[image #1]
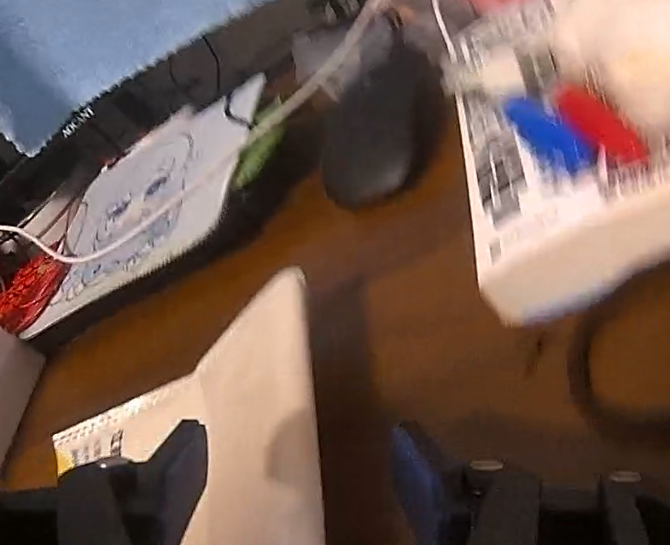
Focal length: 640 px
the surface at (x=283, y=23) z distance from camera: 51.2 cm
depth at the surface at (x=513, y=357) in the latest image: 18.8 cm
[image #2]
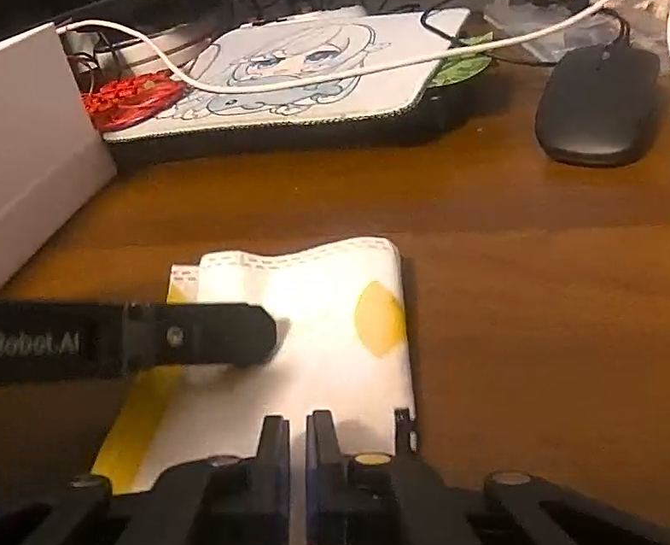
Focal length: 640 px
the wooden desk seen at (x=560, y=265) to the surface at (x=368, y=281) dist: 7.0 cm
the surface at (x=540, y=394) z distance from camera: 16.9 cm
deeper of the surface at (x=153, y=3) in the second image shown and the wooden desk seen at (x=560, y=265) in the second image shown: the surface at (x=153, y=3) in the second image shown
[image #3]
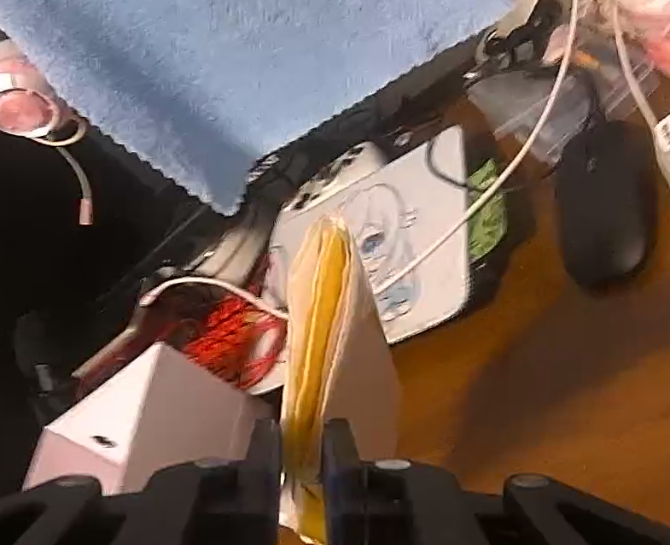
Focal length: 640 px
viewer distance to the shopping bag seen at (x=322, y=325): 14.8 cm
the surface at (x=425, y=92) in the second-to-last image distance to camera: 32.1 cm
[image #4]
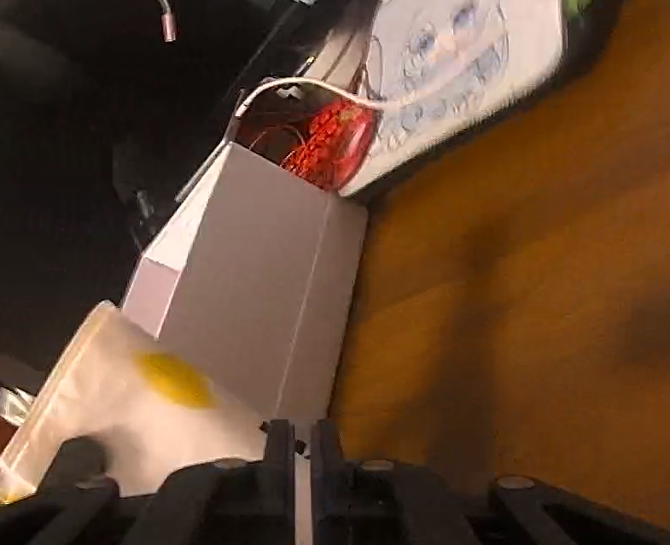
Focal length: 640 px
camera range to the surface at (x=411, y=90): 39.3 cm
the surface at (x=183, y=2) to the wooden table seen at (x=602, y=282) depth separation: 30.0 cm
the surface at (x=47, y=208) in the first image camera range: 58.2 cm
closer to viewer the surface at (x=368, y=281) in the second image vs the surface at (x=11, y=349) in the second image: the surface at (x=11, y=349) in the second image
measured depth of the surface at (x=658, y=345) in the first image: 15.6 cm
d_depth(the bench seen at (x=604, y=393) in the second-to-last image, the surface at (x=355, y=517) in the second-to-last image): 20.0 cm
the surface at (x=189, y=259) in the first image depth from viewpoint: 36.6 cm
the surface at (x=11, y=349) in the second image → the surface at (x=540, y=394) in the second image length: 13.6 cm
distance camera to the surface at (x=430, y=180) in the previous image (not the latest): 45.6 cm
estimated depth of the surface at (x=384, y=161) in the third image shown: 53.6 cm
